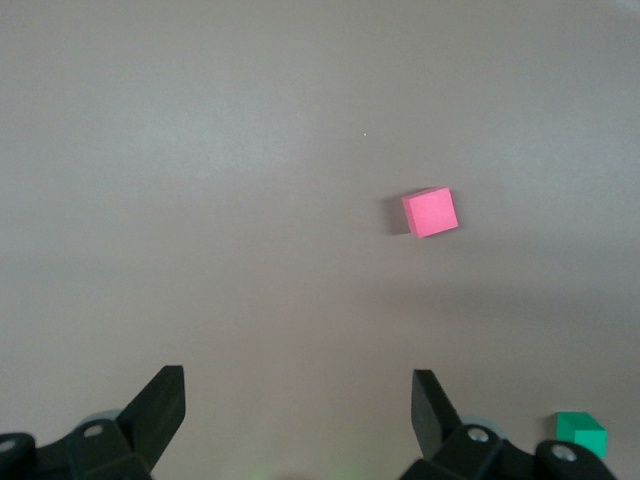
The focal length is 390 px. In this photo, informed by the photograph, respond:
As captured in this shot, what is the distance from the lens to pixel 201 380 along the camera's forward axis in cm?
67.4

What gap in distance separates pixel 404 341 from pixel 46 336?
62.0 centimetres

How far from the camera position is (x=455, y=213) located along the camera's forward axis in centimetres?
55.6

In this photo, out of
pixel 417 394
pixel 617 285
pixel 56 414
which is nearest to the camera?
pixel 417 394

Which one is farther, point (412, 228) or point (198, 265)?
point (198, 265)

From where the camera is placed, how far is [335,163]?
608mm

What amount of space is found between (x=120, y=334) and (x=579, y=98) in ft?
2.730

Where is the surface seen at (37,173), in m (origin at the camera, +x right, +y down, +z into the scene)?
(-0.465, -0.115, 0.625)

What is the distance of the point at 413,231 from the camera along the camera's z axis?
57.8cm

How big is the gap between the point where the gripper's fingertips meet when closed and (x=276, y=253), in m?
0.477

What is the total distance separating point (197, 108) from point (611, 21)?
62.6 centimetres

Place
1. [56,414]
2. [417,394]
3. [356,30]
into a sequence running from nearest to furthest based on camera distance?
[417,394] < [356,30] < [56,414]

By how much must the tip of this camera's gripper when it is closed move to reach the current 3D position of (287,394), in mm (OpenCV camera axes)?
(-52, 199, 509)

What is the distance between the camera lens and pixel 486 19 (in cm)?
56.6

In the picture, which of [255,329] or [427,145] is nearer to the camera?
[427,145]

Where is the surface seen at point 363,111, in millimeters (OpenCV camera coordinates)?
(62, -204, 594)

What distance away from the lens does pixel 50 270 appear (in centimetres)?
65.1

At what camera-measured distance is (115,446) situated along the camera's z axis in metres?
0.098

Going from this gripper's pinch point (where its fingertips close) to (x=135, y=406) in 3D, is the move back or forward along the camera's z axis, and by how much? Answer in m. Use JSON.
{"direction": "back", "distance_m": 0.045}

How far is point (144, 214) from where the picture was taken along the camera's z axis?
631 millimetres

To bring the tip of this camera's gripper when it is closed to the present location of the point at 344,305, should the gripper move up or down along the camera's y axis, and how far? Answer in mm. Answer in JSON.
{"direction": "down", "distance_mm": 39}

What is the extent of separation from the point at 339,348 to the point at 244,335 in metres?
0.163

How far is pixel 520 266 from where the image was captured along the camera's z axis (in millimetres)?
625

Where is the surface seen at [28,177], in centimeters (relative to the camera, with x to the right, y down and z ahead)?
(-48.1, -10.9, 62.6)

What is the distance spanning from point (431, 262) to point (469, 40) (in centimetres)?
34.0

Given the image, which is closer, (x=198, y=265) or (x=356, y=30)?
(x=356, y=30)

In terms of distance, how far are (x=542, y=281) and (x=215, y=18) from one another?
0.658m
